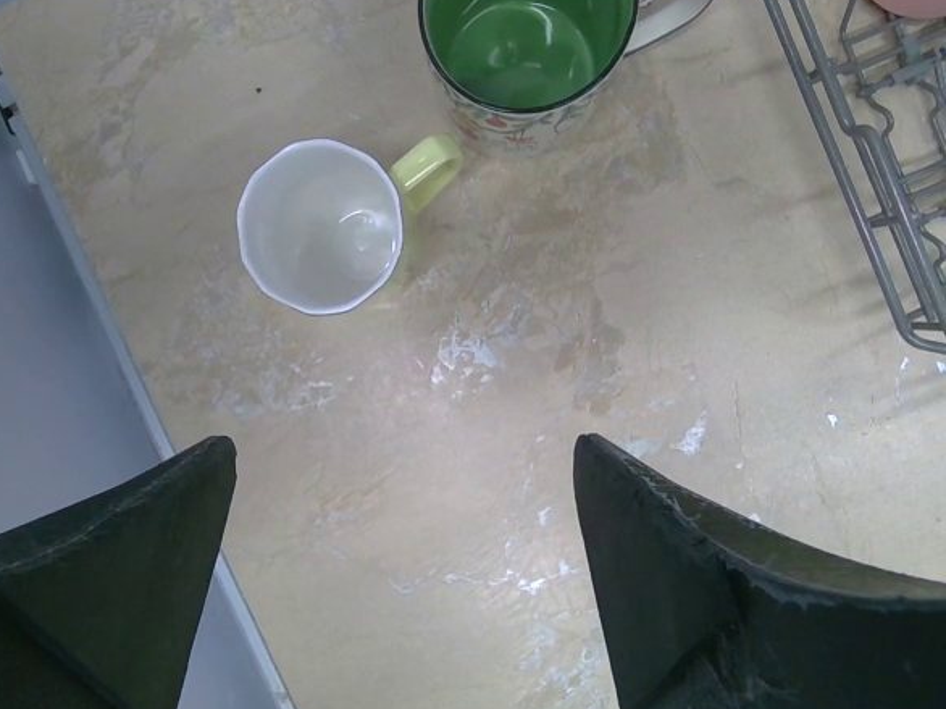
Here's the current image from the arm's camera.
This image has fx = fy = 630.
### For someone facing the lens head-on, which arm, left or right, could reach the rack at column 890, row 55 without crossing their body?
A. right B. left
B. left

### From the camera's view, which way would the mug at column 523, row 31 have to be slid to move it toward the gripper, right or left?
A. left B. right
A. left

